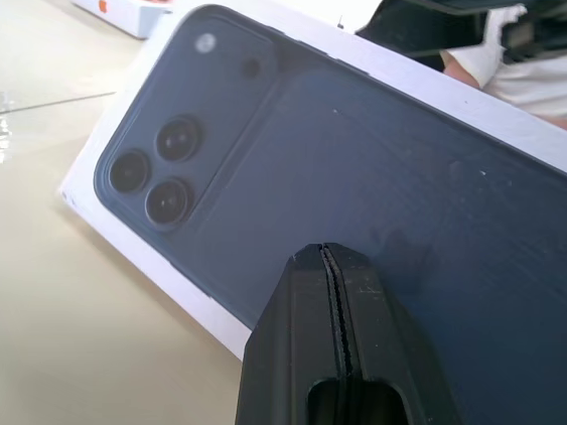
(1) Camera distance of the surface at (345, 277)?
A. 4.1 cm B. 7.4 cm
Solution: B. 7.4 cm
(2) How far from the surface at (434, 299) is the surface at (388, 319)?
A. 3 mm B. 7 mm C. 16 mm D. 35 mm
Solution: D. 35 mm
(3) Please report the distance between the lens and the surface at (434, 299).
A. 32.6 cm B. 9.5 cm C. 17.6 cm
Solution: B. 9.5 cm
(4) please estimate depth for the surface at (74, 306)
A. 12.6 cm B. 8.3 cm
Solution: A. 12.6 cm
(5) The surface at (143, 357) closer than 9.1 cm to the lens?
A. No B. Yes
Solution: A. No
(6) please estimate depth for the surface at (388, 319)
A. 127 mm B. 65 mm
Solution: B. 65 mm
